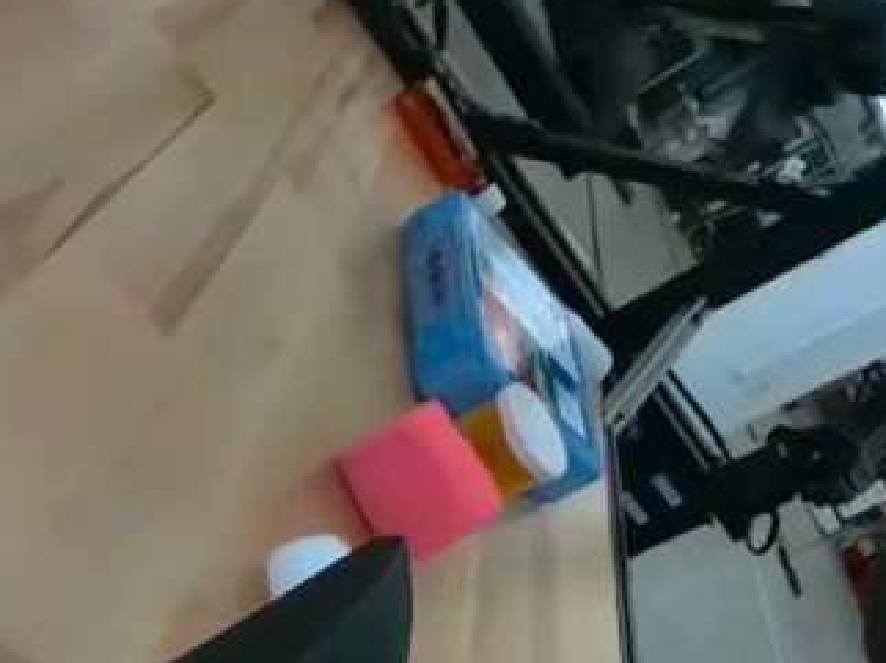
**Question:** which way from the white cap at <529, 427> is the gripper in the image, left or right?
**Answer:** right

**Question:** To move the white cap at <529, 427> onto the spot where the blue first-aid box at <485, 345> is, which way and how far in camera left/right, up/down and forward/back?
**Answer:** left 25mm, up 44mm, forward 47mm

